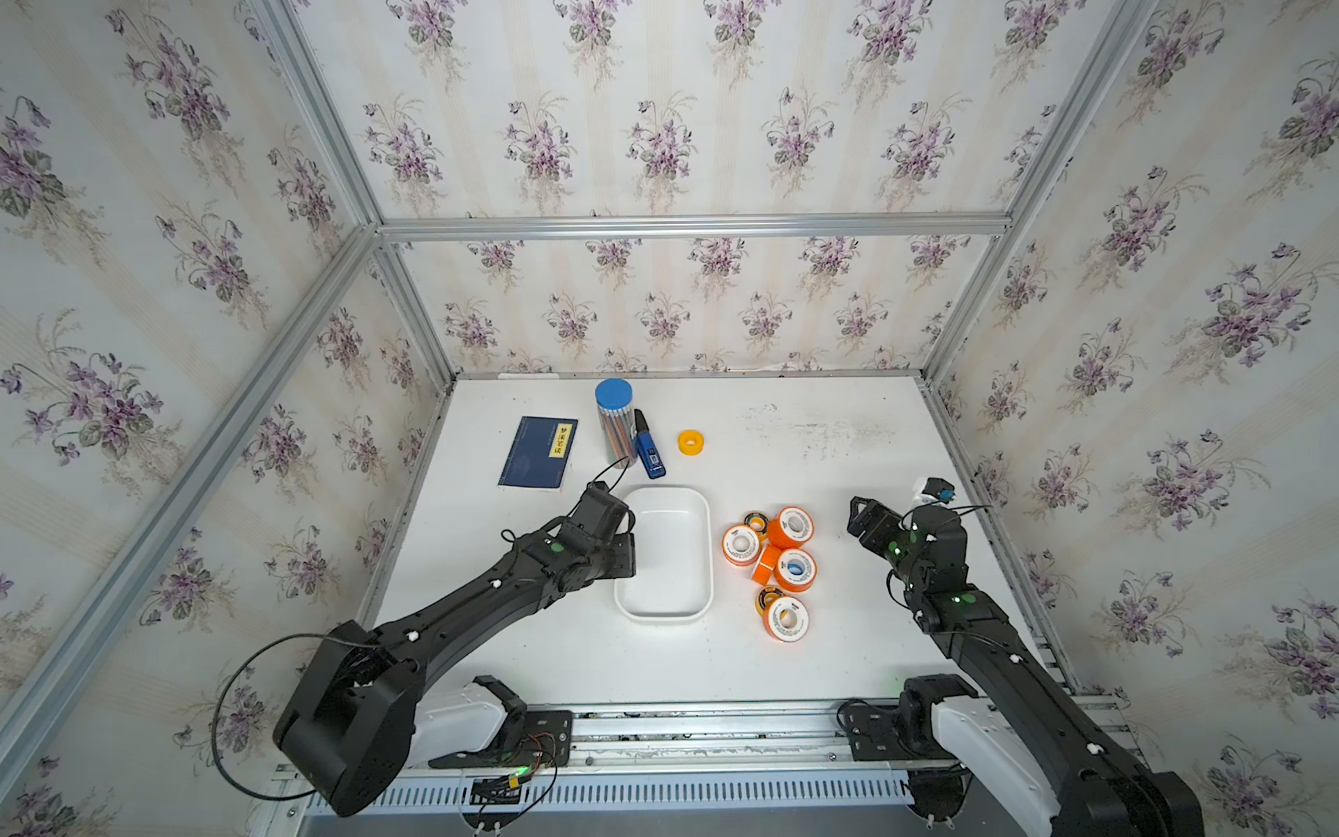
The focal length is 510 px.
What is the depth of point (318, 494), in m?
0.83
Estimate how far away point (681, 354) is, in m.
1.23
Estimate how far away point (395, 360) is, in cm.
106.5
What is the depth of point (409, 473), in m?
1.10
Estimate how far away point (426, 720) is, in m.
0.50
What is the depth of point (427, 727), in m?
0.50
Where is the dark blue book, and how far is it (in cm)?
(542, 446), 108.7 cm
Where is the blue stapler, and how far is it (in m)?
(651, 460), 1.030 m
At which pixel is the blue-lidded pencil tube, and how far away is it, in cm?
(615, 396), 93.6 cm
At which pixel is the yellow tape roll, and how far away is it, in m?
(690, 443), 1.100 m
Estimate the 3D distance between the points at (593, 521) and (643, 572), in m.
0.30
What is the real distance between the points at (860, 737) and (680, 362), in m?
0.83
